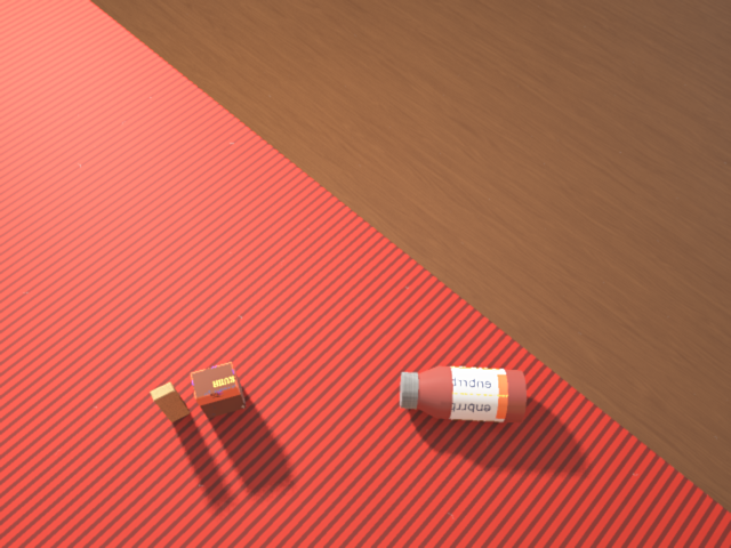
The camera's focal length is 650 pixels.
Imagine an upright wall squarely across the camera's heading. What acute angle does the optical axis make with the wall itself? approx. 29 degrees
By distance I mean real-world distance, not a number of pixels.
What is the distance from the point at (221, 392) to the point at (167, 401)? approx. 4.3 cm
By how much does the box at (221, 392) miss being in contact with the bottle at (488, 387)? approx. 13.2 cm
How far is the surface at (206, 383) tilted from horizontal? approx. 0 degrees
